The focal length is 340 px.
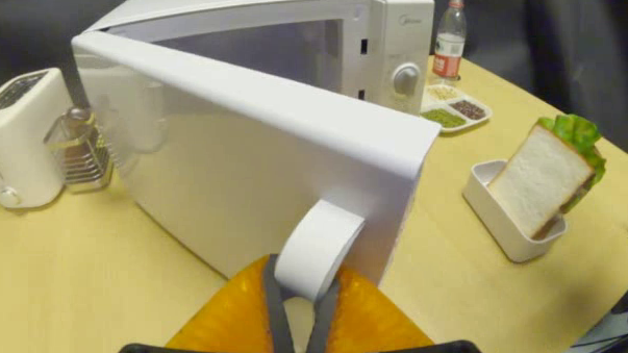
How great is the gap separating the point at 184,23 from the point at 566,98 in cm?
118.3

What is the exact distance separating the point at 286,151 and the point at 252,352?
8.8 cm

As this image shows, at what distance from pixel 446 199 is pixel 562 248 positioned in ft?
0.665

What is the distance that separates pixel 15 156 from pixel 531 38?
141.1cm

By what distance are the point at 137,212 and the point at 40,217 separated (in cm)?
17.8

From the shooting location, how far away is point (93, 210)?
42.0 centimetres

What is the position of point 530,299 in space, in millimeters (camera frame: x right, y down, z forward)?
(255, 181, 312)

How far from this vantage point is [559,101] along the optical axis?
0.914m

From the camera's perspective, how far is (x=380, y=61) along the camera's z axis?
0.406m

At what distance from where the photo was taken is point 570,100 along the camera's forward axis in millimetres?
877

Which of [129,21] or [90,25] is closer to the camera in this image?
[129,21]

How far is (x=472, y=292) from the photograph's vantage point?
33.2cm

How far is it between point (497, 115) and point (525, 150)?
0.315 m

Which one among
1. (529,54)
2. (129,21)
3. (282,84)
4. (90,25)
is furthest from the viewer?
(529,54)

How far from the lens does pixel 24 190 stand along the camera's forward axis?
1.197 feet

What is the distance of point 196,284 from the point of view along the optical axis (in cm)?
35.0

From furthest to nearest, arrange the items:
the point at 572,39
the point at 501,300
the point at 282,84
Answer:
the point at 572,39 → the point at 501,300 → the point at 282,84

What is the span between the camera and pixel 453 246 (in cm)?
38.7

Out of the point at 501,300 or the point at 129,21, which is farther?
the point at 501,300

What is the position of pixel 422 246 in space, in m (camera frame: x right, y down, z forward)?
(0.132, 0.101, 0.390)

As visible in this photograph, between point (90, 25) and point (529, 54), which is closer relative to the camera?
point (90, 25)

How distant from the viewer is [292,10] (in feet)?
1.106

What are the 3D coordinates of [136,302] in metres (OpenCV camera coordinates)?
(-0.195, 0.174, 0.319)
